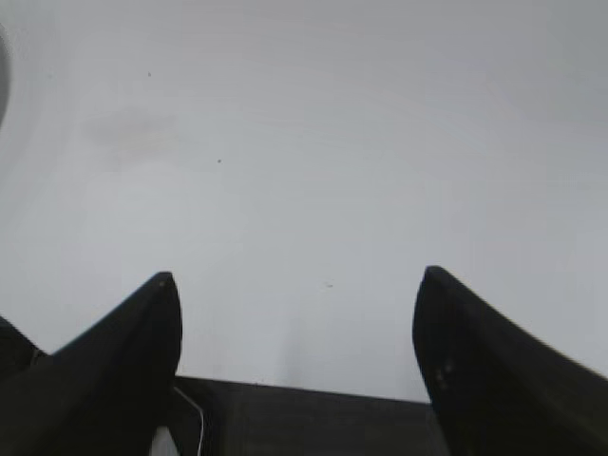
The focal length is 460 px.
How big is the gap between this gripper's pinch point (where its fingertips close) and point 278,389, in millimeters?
166

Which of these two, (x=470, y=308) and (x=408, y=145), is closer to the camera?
(x=470, y=308)

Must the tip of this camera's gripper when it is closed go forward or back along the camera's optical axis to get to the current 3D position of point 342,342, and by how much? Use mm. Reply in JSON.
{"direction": "forward", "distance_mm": 154}

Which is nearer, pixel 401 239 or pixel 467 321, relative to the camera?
pixel 467 321

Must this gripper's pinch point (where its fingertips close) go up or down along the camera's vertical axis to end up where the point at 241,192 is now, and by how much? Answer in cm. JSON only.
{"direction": "up", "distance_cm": 3.7}

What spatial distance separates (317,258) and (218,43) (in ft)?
0.534

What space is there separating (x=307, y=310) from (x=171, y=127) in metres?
0.145

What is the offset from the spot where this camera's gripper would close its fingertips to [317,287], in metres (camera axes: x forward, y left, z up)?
(0.161, -0.008, -0.021)

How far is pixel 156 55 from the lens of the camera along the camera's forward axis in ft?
1.033

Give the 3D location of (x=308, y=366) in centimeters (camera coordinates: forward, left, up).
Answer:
(27.1, -0.1, -9.0)

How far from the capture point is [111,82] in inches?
12.12

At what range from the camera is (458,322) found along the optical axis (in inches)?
3.68

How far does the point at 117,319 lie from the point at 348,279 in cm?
20.3

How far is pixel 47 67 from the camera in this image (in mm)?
307

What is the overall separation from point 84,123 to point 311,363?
0.206 metres

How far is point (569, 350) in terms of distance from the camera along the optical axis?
0.926ft

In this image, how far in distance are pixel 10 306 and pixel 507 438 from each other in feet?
0.926

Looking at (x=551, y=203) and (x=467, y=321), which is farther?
(x=551, y=203)

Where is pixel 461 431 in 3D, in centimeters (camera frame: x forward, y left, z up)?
(9.4, -3.1, -4.4)

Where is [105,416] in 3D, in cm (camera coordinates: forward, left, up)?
(7.7, 3.3, -3.4)

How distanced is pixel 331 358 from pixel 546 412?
219mm

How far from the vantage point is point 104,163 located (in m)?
0.294

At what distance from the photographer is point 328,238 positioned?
29.0 cm

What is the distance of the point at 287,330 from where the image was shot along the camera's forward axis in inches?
10.84

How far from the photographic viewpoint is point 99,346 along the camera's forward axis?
0.276ft
